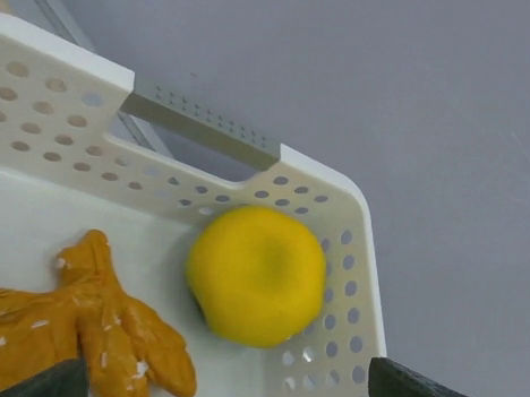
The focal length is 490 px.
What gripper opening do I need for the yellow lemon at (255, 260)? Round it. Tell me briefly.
The yellow lemon at (255, 260) has a width of 7 cm.

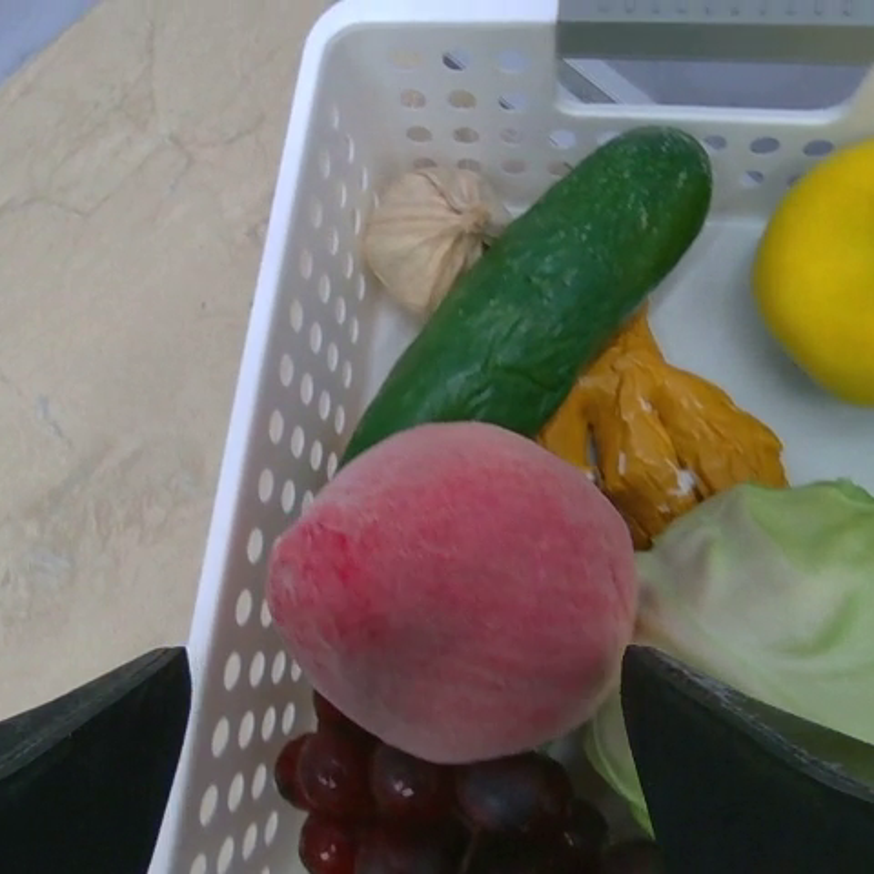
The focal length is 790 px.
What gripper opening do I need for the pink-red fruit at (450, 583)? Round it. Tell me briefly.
The pink-red fruit at (450, 583) has a width of 7 cm.

